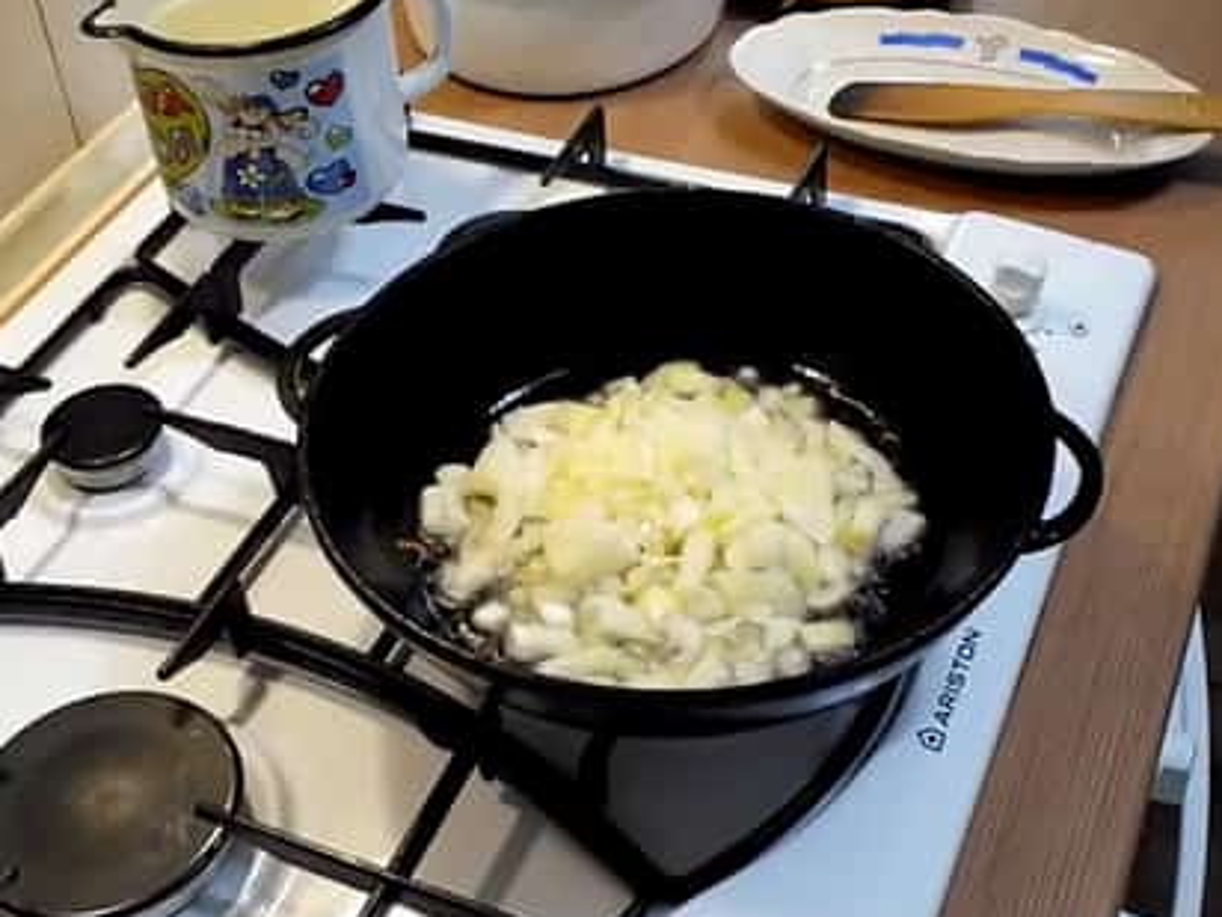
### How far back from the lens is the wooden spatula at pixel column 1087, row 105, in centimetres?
about 116.0 centimetres

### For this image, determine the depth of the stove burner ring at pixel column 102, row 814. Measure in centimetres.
about 88.5 centimetres

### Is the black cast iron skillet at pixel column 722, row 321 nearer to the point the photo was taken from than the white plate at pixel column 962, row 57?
yes

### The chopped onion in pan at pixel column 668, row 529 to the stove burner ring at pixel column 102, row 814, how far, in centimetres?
about 24.1 centimetres

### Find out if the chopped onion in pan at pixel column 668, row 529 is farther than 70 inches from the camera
no

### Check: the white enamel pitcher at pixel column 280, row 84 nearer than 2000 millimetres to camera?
yes

